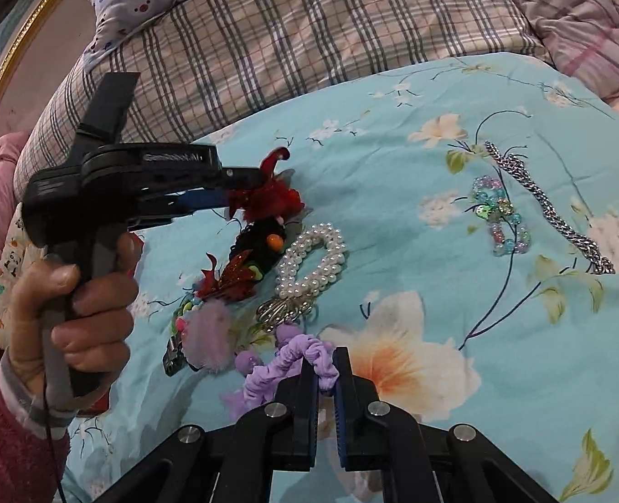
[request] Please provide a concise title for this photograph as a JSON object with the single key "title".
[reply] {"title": "Sorting Hair Accessories and Jewellery on a Floral Bedspread"}
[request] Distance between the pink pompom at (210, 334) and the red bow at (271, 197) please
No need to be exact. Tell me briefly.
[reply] About 0.13m.
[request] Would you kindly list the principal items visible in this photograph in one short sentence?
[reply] The photograph shows a purple scrunchie, a pearl-like beaded loop, red ornaments, a pink fluffy item, a silver chain, colourful beads and a hand holding a black gripper device.
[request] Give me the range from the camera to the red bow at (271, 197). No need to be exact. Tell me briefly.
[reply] Roughly 0.24m.
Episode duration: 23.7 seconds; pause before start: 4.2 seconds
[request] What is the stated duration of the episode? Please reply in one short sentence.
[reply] The stated duration of the episode is 23.7 seconds.
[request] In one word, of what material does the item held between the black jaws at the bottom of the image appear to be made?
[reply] Fabric
